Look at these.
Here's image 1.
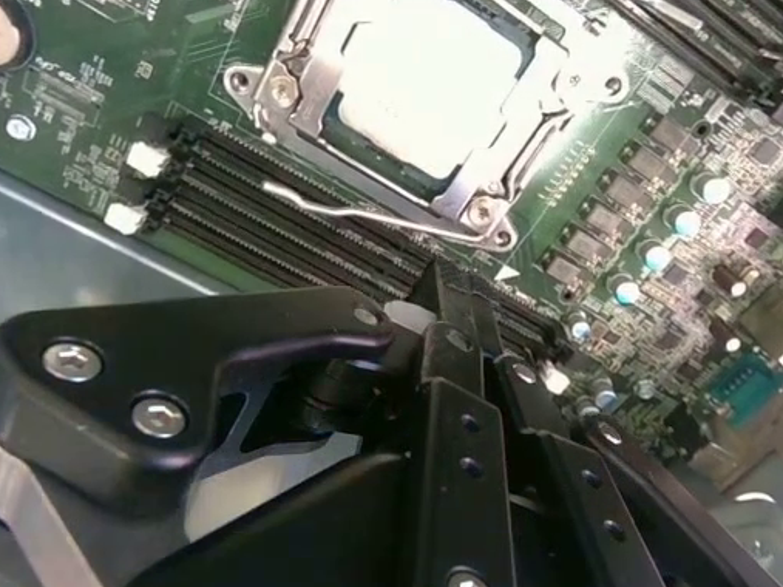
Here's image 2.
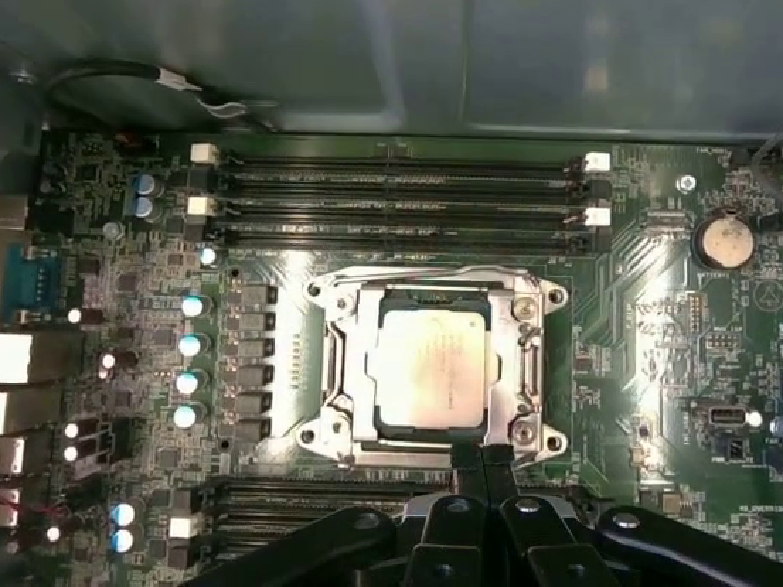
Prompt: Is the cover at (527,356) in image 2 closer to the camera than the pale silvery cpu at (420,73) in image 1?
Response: No.

